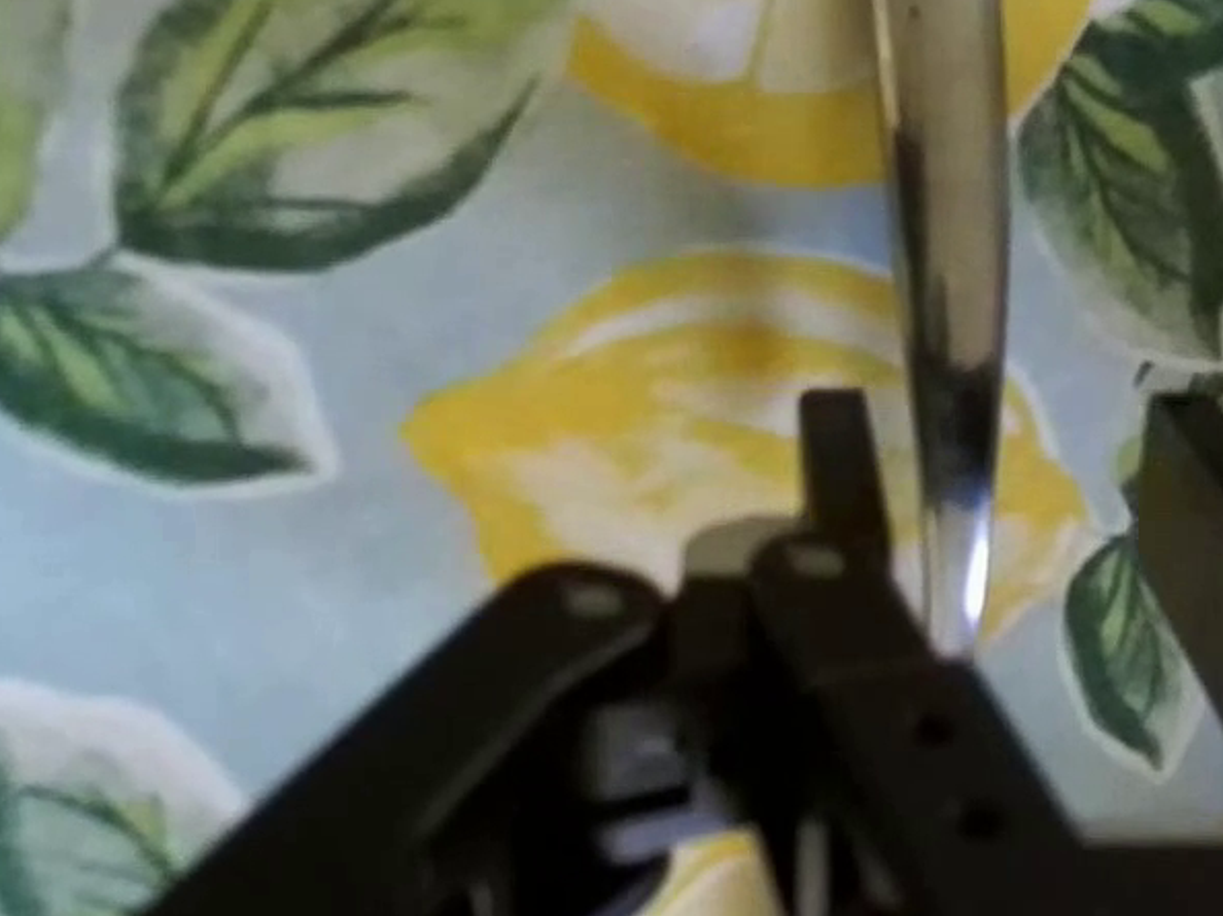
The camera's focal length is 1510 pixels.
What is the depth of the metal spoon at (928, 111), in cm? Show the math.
Physical size ≈ 1.4 cm
Edges: (882, 113), (1005, 109)
Size in pixels = √((1005 - 882)² + (113 - 109)²) = 123 px
Distance from the camera = focal length × physical size / size in pixels = 1510 × 1.4 / 123 = 17.2 cm
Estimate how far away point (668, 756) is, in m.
0.118
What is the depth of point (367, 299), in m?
0.161
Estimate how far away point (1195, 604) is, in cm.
16.2
